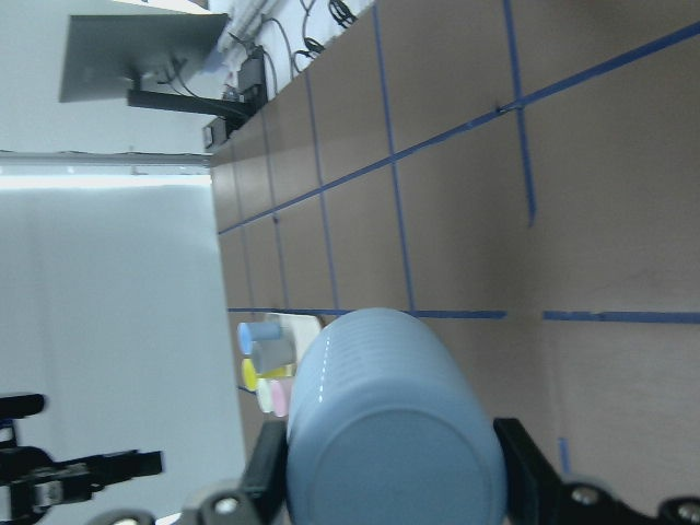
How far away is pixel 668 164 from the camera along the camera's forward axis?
1.444ft

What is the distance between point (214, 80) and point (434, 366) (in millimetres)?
1589

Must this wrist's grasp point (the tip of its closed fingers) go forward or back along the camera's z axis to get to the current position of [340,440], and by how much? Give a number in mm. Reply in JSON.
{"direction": "back", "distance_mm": 34}

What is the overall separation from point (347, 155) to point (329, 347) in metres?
0.750

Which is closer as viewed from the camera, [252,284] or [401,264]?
[401,264]

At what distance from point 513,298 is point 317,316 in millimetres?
526

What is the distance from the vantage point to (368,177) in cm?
84.2

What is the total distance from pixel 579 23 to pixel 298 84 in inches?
24.88

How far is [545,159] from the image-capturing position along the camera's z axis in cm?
54.7

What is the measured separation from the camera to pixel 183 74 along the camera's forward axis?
52.05 inches

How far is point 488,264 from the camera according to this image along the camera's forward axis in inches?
24.91

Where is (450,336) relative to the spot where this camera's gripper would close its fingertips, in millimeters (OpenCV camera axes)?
(124, 45, 547)

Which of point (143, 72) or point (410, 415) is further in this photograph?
point (143, 72)

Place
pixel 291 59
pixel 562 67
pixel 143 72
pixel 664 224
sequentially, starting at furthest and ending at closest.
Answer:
pixel 143 72
pixel 291 59
pixel 562 67
pixel 664 224

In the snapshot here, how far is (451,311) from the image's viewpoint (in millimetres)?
699

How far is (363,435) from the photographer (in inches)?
4.96

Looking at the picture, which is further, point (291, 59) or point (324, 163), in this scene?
point (291, 59)

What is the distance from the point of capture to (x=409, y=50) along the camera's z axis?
2.365 feet

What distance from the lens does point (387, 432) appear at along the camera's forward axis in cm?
12.6

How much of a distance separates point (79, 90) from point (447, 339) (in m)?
1.146

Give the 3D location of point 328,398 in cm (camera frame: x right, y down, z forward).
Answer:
(-0.6, 3.5, 13.2)

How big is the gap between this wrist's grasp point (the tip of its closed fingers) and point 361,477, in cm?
3.5

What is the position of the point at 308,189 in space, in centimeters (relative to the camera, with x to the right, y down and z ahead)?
(-8.8, -14.8, 103.1)

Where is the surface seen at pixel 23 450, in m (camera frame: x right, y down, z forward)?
(-0.299, 0.171, 0.460)

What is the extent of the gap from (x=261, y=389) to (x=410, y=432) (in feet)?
3.482

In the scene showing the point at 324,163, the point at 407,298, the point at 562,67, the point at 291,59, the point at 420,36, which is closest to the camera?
the point at 562,67

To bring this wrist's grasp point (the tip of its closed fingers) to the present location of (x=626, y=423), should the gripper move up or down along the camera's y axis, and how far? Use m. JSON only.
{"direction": "down", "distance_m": 0.100}
